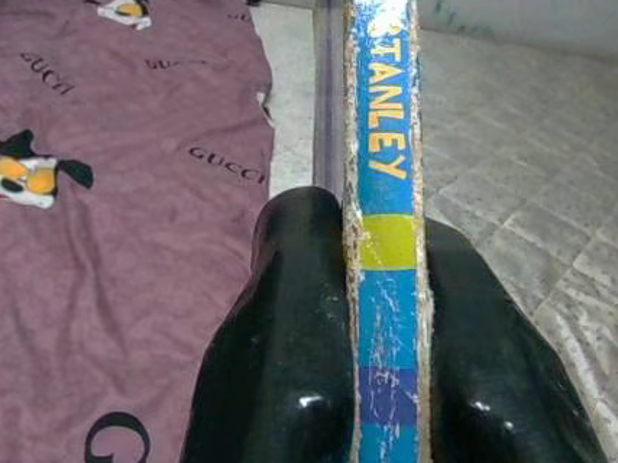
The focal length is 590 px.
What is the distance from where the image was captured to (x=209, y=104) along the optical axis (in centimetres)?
80.0

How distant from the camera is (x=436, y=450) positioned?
2.50 inches

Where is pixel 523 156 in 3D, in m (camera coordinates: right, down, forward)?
(0.338, -0.118, 0.913)

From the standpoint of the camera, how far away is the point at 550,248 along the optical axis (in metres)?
0.737

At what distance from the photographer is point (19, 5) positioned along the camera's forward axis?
0.901 meters

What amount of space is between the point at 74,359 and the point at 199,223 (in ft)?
0.643

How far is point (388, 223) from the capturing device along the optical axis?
0.226 feet

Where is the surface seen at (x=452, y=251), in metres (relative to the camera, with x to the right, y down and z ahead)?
(0.019, 0.003, 0.077)

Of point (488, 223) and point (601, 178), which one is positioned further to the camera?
point (601, 178)

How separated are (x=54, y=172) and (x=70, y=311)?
8.16 inches

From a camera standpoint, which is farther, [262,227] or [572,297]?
[572,297]

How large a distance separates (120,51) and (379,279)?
0.878m

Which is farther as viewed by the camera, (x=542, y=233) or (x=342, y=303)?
(x=542, y=233)

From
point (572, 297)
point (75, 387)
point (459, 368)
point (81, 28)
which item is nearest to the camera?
point (459, 368)

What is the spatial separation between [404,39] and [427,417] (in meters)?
0.049

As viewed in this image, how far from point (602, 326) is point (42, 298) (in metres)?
0.564

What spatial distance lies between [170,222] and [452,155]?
1.501ft

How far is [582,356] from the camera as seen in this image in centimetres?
60.2

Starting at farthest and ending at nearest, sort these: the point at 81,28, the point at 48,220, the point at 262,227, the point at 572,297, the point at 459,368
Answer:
1. the point at 81,28
2. the point at 572,297
3. the point at 48,220
4. the point at 262,227
5. the point at 459,368

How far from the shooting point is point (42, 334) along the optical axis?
47.7 centimetres

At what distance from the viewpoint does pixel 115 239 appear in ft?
1.880

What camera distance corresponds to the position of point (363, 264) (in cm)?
6.8

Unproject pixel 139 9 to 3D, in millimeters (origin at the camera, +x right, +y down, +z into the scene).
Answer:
(-277, -365, 946)
